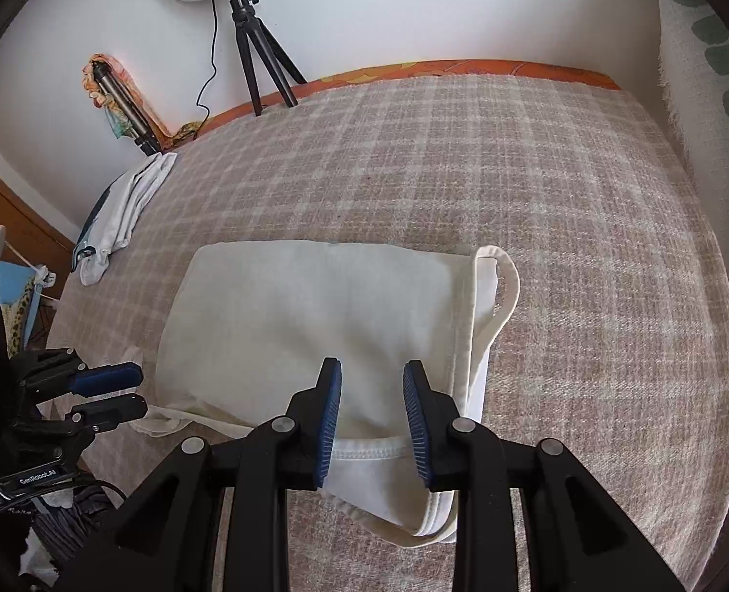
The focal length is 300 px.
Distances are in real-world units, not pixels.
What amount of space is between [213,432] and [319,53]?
0.51 metres

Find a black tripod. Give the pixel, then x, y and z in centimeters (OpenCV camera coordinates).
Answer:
[265, 49], at (-13.5, -33.1, 28.2)

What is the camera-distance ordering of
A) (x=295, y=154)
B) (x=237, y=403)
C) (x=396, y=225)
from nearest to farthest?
1. (x=237, y=403)
2. (x=396, y=225)
3. (x=295, y=154)

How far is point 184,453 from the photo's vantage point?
2.35 inches

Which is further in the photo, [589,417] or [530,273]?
[530,273]

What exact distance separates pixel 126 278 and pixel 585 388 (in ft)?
1.59

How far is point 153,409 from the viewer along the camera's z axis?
0.17 metres

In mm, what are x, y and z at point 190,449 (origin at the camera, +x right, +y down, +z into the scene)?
(-46, 41, 61)

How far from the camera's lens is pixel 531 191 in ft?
0.60

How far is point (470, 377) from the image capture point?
133 millimetres

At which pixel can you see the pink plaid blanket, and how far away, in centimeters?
[561, 205], 17.2 centimeters

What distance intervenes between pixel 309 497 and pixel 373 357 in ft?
0.30

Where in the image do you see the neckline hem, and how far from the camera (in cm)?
[367,453], 12.8 cm

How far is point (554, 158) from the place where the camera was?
19.0 cm

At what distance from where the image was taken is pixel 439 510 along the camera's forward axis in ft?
0.32

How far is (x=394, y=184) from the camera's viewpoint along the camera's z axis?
0.728 feet

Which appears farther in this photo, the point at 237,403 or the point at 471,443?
the point at 237,403

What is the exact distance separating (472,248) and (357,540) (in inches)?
7.35

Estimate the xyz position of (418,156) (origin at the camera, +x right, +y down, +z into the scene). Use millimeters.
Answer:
(45, -117, 229)

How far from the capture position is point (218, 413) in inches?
6.08
